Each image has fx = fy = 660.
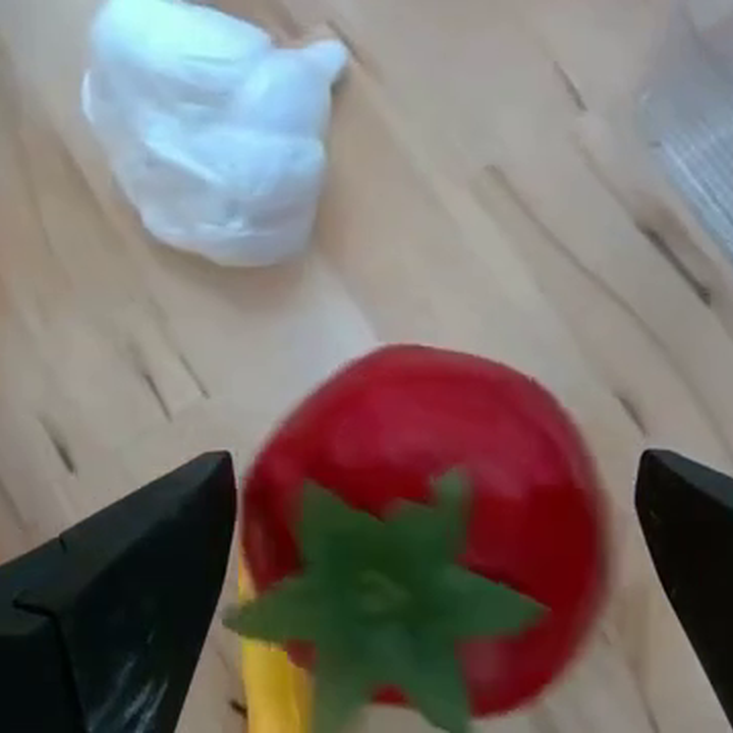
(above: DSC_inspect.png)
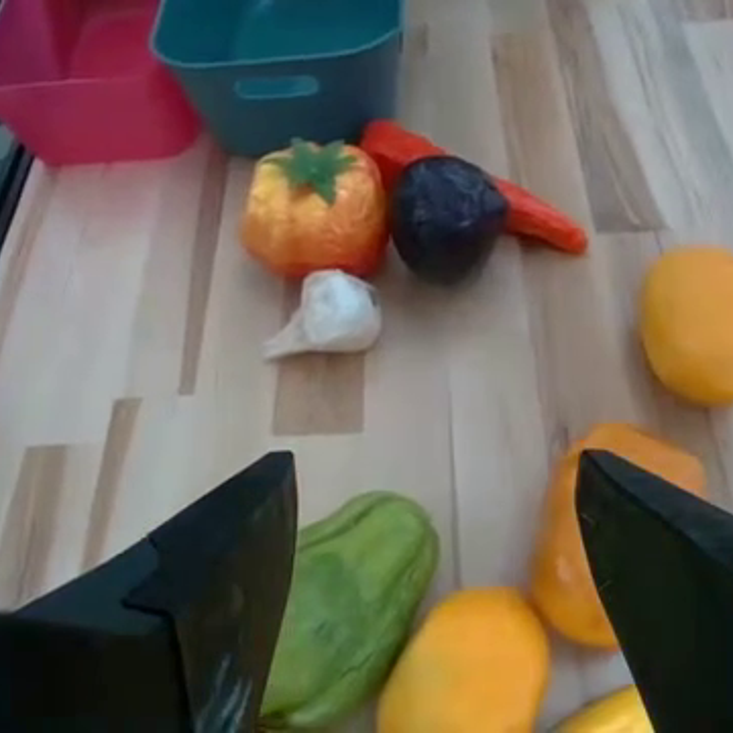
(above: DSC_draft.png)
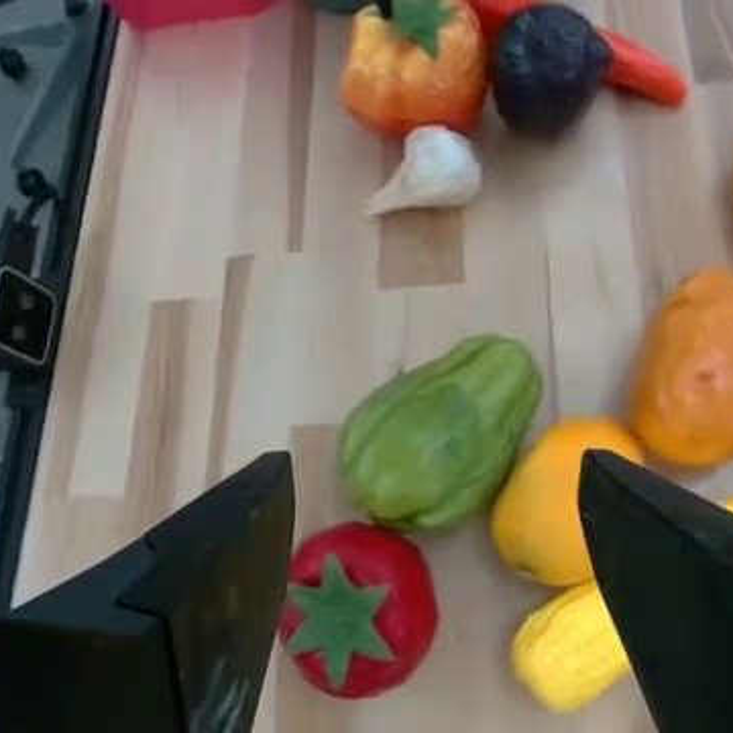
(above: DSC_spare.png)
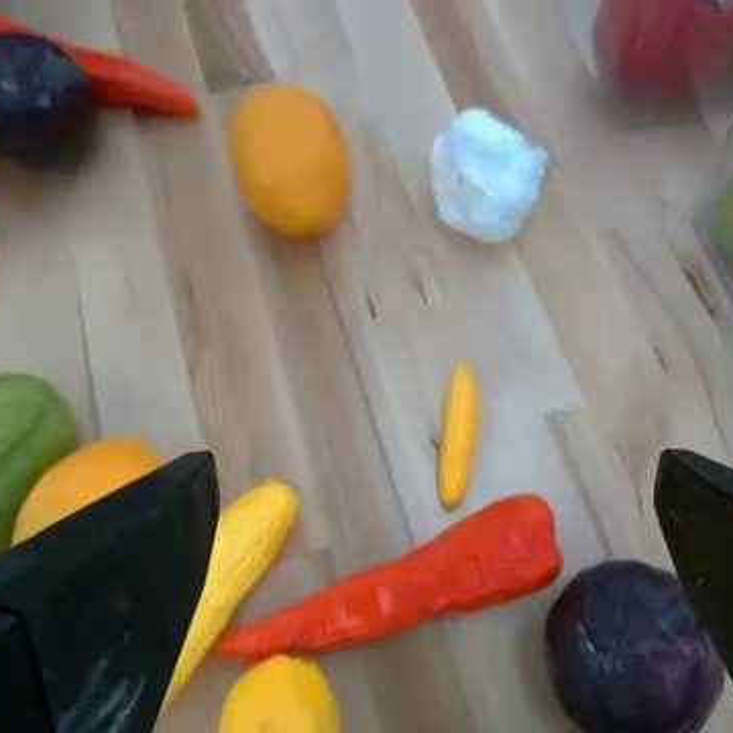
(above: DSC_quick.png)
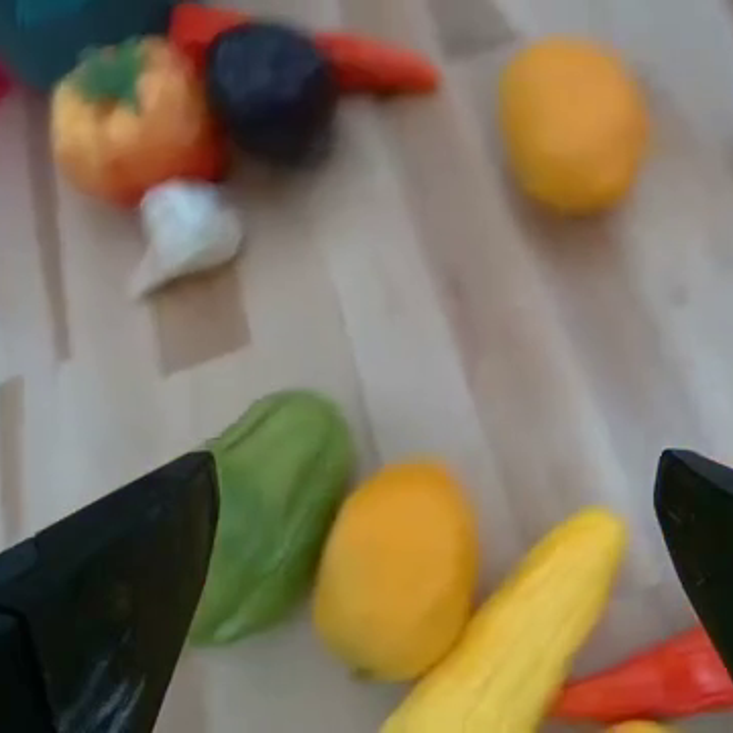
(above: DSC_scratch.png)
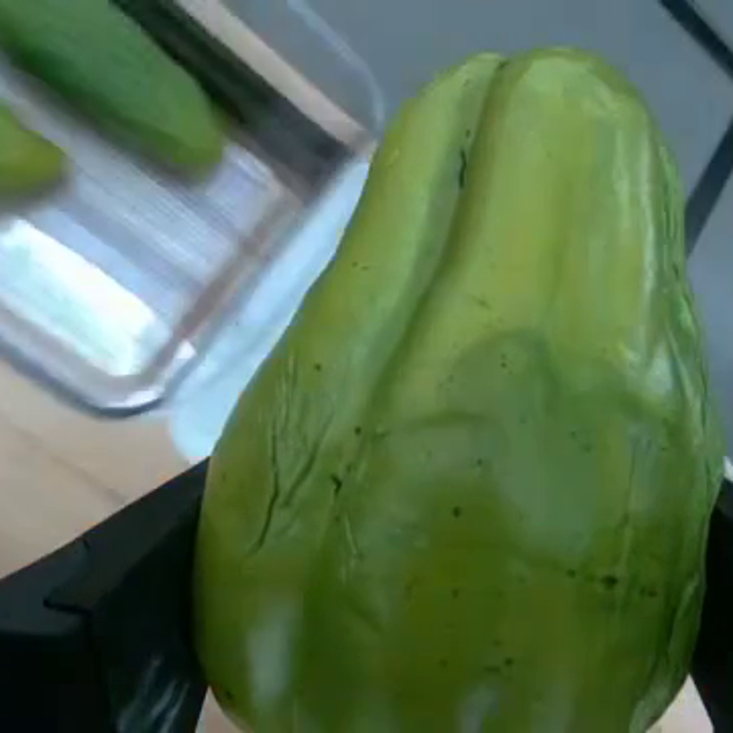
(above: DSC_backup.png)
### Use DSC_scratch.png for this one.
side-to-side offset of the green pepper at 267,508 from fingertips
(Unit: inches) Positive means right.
-1.9

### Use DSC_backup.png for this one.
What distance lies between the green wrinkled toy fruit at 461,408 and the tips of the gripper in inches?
1.7

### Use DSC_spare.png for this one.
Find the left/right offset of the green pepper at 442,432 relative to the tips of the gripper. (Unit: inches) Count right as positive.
0.6

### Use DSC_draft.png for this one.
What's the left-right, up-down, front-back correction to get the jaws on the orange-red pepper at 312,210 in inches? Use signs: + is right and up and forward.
(-1.7, 0.6, 9.3)

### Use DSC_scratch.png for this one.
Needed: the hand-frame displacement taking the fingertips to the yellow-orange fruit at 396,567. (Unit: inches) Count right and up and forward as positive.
(-0.2, -3.1, 3.2)

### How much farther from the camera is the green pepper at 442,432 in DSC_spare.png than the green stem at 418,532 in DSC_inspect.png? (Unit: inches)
6.8

